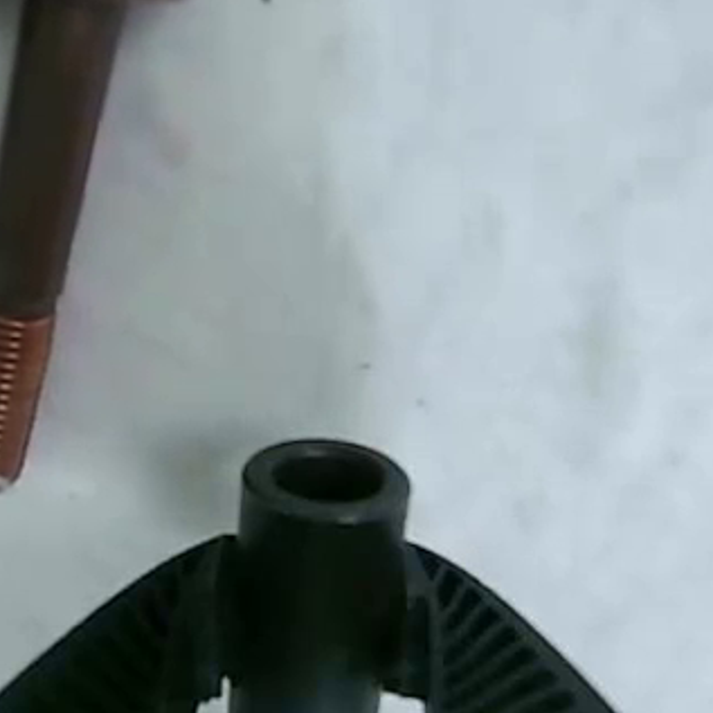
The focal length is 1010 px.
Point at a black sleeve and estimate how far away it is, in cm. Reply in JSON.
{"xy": [320, 527], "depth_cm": 11.2}
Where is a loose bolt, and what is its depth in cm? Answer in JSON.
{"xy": [46, 199], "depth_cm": 11.5}
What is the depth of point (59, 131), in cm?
11.1
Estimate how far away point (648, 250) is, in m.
0.128
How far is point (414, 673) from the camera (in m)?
0.117
